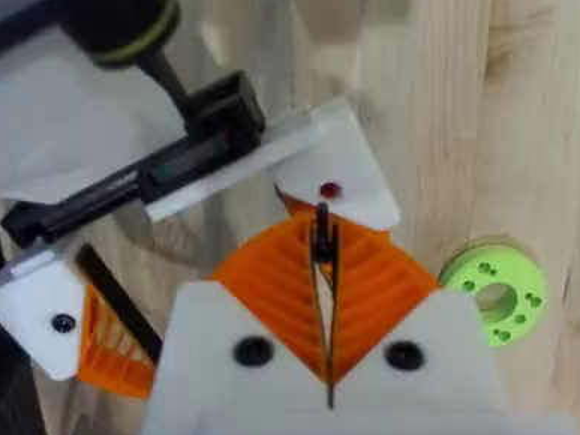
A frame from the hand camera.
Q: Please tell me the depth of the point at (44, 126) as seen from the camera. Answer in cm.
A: ~14.2 cm.
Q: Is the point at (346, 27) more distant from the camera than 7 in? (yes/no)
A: Yes.
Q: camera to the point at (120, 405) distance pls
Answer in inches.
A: ~18.9 in.
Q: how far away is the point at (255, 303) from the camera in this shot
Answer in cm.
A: ~16.3 cm.
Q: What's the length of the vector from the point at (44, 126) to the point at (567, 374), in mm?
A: ~501 mm.
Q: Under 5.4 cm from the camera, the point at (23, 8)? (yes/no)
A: No.
